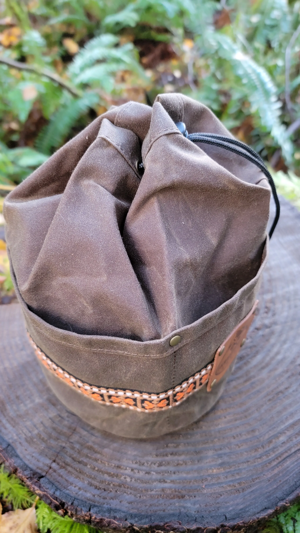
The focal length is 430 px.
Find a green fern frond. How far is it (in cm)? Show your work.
Location: (258, 92)
Opposite edges: (223, 34), (291, 160)
Size in the image = √((291 - 223)² + (160 - 34)²) = 143 px
Real size ≈ 20.8 cm
Depth = focal length · real size / size in the image = 430 · 20.8 / 143 = 62.5 cm
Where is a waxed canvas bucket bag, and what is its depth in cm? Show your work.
Location: (142, 264)
Opposite edges: (118, 432), (163, 96)
Size in the image = √((163 - 118)² + (432 - 96)²) = 339 px
Real size ≈ 21.9 cm
Depth = focal length · real size / size in the image = 430 · 21.9 / 339 = 27.8 cm
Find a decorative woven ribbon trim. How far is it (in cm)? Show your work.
Location: (167, 396)
Opposite edges: (66, 383), (233, 361)
Size in the image = √((233 - 66)² + (383 - 361)²) = 168 px
Real size ≈ 11.5 cm
Depth = focal length · real size / size in the image = 430 · 11.5 / 168 = 29.4 cm
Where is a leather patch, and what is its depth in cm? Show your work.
Location: (230, 349)
Opposite edges: (208, 392), (258, 300)
Size in the image = √((258 - 208)² + (392 - 300)²) = 105 px
Real size ≈ 7.6 cm
Depth = focal length · real size / size in the image = 430 · 7.6 / 105 = 31.1 cm
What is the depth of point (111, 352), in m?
0.261
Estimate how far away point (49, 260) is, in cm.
26.3
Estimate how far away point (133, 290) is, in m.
0.259
